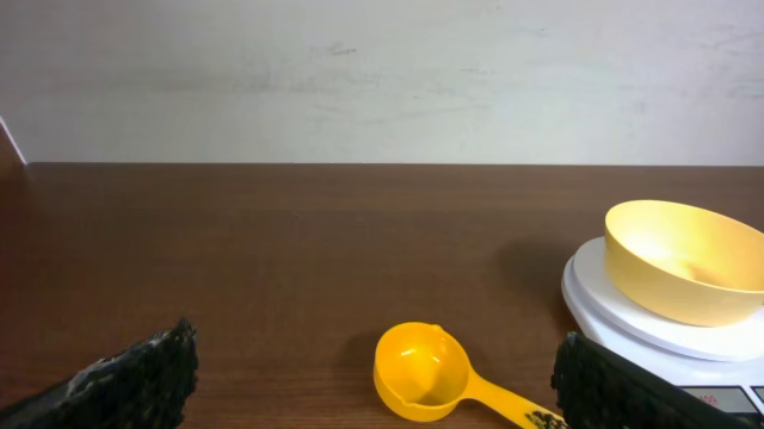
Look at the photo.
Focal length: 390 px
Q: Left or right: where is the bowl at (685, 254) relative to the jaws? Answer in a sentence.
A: With respect to the fingers, the bowl at (685, 254) is located on the right.
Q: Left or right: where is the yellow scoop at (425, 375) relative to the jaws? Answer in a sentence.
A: With respect to the fingers, the yellow scoop at (425, 375) is located on the right.
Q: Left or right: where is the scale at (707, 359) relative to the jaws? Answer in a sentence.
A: With respect to the fingers, the scale at (707, 359) is located on the right.
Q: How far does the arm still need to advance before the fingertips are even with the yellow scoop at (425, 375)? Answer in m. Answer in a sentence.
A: Measured along the approach axis, the fingertips are short of the yellow scoop at (425, 375) by 0.129 m.
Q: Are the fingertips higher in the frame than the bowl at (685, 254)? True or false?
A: False.
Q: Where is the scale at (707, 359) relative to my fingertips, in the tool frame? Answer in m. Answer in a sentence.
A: In the end effector's own frame, reaching the scale at (707, 359) takes a move of 0.226 m right, 0.135 m down and 0.125 m forward.
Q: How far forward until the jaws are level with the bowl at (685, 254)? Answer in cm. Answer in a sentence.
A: Along where the gripper points, the separation between its tips and the bowl at (685, 254) is 21.6 cm.
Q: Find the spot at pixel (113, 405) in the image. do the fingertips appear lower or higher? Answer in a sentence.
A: In the image, the fingertips appear higher than the spot at pixel (113, 405).
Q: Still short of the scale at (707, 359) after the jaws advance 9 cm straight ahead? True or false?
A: true
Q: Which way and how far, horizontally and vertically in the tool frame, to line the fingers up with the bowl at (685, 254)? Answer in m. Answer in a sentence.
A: The in-plane displacement from the gripper axis to the bowl at (685, 254) amounts to 0.266 m right and 0.106 m down.
